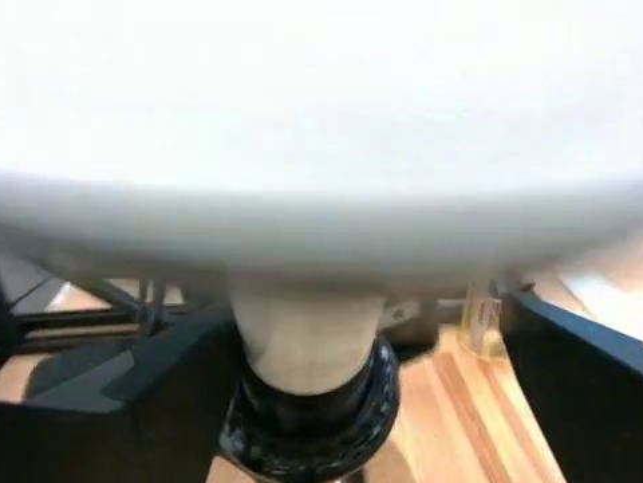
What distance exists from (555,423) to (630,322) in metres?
0.781

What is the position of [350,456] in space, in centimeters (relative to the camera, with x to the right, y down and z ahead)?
(1.0, 7.3, 14.7)

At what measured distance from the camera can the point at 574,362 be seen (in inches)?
2.96

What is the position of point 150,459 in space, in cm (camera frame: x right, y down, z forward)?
(-2.6, 3.3, 6.7)

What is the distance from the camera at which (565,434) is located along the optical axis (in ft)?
0.261

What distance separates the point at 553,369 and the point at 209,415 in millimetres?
68

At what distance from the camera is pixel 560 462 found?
0.080m

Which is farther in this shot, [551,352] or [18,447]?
[551,352]

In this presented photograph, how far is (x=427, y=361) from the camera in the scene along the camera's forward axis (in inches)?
24.91

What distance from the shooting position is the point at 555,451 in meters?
0.082

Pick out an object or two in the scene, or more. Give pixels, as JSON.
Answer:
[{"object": "black socket collar", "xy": [308, 416]}]

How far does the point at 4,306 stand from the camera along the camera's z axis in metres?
0.608

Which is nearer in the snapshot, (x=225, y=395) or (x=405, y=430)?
(x=225, y=395)

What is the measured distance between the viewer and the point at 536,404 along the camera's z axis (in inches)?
3.45

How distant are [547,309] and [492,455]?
49.0 cm

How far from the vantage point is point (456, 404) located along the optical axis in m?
0.561

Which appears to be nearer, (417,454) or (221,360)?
(221,360)

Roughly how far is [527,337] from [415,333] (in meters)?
0.148
